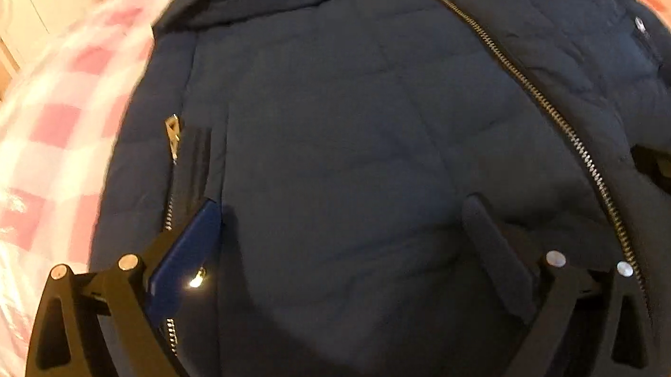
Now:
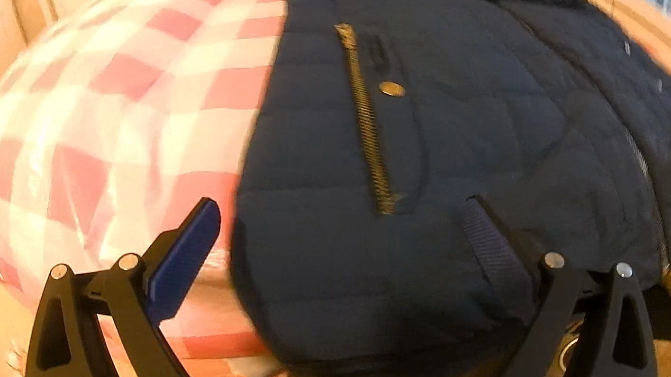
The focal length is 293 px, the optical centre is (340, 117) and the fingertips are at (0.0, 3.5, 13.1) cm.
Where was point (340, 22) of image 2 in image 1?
[176, 108]
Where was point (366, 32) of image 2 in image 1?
[199, 123]
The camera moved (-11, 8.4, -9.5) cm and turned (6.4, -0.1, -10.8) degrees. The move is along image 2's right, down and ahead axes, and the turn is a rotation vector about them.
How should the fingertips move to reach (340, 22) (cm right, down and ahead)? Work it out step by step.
Match in image 1: (176, 108)
Lens distortion: too large to triangulate
Depth by eye ≈ 27.6 cm
Right of the camera ≈ 0.0 cm
Down from the camera ≈ -9.3 cm
From the fingertips = (right, down, depth) - fingertips = (0.0, -9.3, 27.6) - (0.0, 3.5, 13.1) = (0.0, -12.8, 14.5) cm
Is that point where the fingertips would close? no
